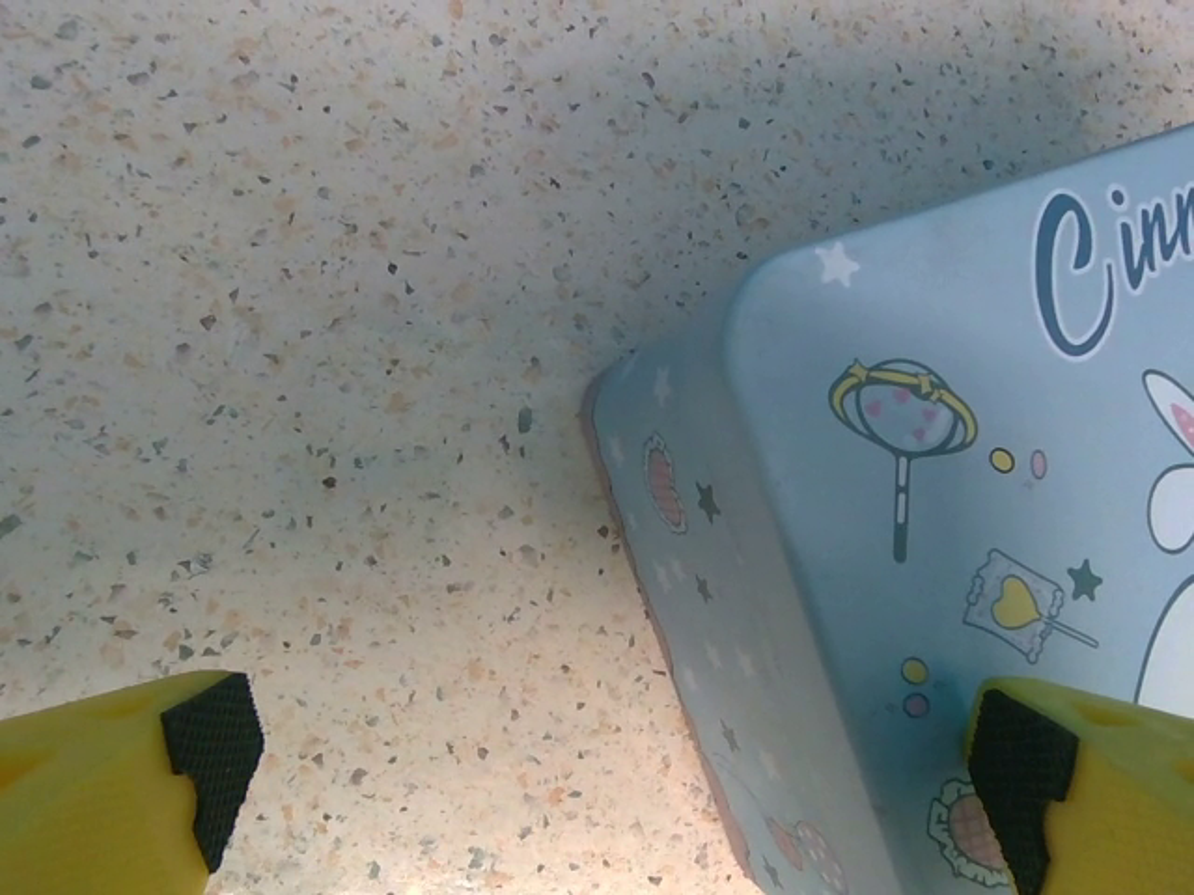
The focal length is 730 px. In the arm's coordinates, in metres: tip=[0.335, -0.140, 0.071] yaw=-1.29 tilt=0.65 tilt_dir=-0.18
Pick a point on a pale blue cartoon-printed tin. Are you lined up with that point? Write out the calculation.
Pale blue cartoon-printed tin: pixel (902, 474)
Going straight down, the gripper lands at: (513, 640)
Offset right in the image: about 0.034 m
Offset up in the image: about 0.031 m
Image right, in the arm's axes = (cos(yaw), sin(yaw)) = (cos(-1.29), sin(-1.29)) = (0.277, -0.961)
Image up, in the arm's axes = (-sin(yaw), cos(yaw)) = (0.961, 0.277)
Move = offset right * image right + offset up * image up = 0.034 * (0.277, -0.961) + 0.031 * (0.961, 0.277) = (0.039, -0.024) m
Goal = tip + move = (0.335, -0.140) + (0.039, -0.024) = (0.374, -0.164) m
Length of the move = sqrt(0.039^2 + (-0.024)^2) = 0.046 m
Lined up (within 0.02 m)? 0.046 >= 0.02, so no
